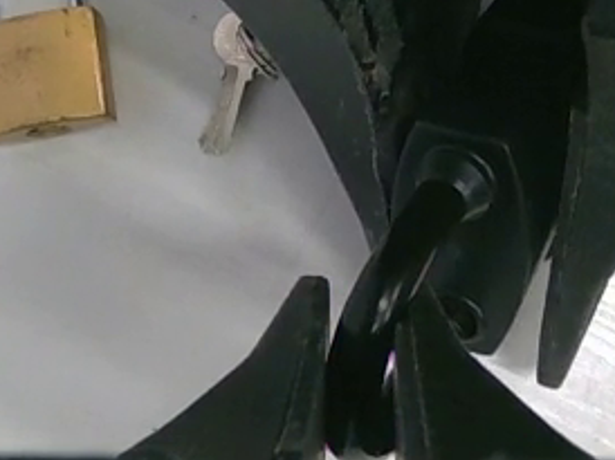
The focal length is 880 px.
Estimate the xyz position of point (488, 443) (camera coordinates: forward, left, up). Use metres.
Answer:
(0.079, -0.017, -0.019)

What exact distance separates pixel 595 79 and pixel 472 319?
0.195ft

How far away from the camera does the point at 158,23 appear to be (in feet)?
0.660

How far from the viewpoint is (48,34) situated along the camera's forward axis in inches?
7.62

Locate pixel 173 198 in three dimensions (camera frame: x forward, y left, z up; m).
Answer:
(0.201, 0.030, 0.007)

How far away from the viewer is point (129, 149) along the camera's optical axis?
0.202m

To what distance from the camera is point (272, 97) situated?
0.199m

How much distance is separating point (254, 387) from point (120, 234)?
11.3cm

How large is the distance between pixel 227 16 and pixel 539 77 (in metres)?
0.088

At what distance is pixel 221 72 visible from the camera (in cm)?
20.0

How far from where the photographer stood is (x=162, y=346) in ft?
0.662

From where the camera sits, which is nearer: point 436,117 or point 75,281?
point 436,117

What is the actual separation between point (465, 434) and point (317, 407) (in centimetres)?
2.6

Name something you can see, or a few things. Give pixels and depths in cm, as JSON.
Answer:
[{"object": "silver key", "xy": [232, 81], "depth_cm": 19.9}, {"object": "small brass padlock", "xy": [39, 68], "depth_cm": 19.4}]

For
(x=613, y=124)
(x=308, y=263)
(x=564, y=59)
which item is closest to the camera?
(x=613, y=124)

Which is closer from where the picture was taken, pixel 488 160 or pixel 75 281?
pixel 488 160

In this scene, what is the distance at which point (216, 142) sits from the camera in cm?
20.0

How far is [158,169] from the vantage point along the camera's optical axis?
7.94 inches
